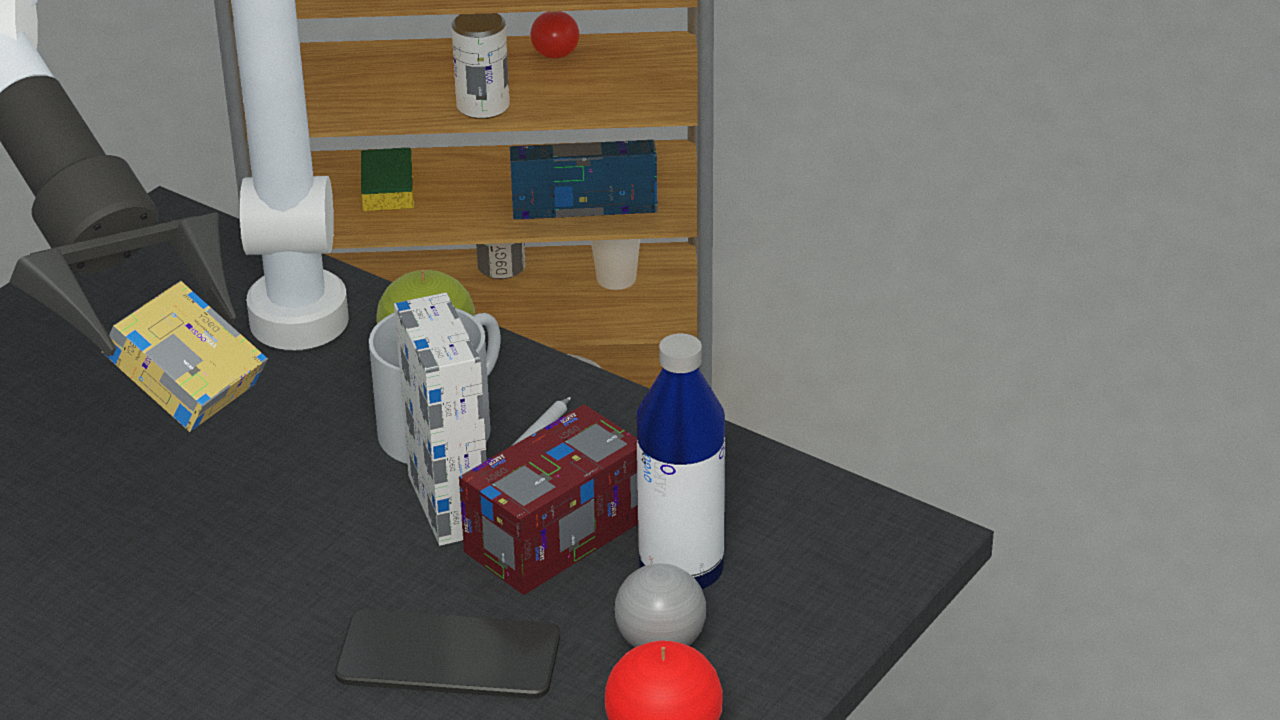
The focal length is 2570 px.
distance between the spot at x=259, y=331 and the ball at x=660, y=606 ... 52 centimetres
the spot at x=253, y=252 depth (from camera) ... 214 centimetres
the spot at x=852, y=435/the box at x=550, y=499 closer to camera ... the box at x=550, y=499
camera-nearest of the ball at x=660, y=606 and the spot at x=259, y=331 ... the ball at x=660, y=606
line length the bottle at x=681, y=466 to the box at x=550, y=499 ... 11 centimetres
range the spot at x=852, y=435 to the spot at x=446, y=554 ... 157 centimetres
